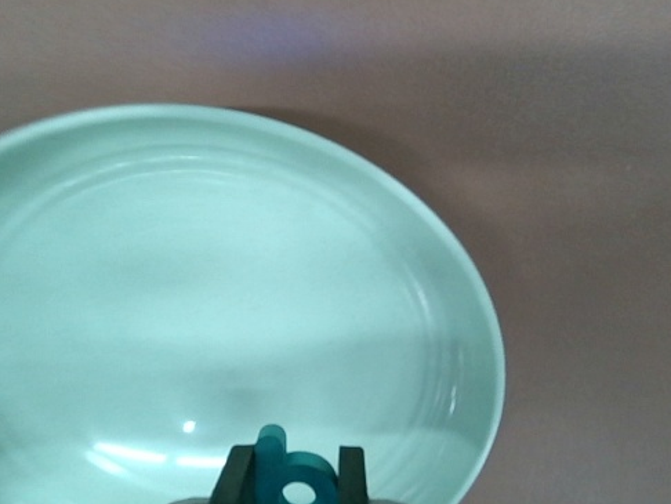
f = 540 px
Input: How far does the green plate near (x=166, y=269) lie from the point of view of this shot, in centimeters? No need to be exact. Tell me briefly.
Output: Estimated at 17 cm.
Input: dist the green plate near (x=166, y=269) to point (x=327, y=258), in centimeters? No need to be exact. Tell me briefly.
Output: Estimated: 5 cm.
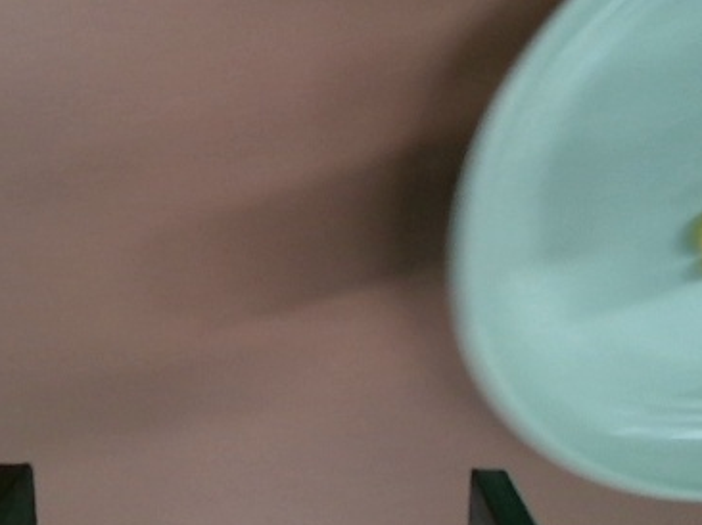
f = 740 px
Input: How far does point (x=472, y=485) lie from the point of view of this shot, in centimeters? No need to be exact. Tell me briefly.
Output: Estimated at 15 cm.
Input: dist point (x=591, y=332) to point (x=319, y=489), in centimeters? No need to be exact. Tell me briefly.
Output: Estimated: 11 cm.
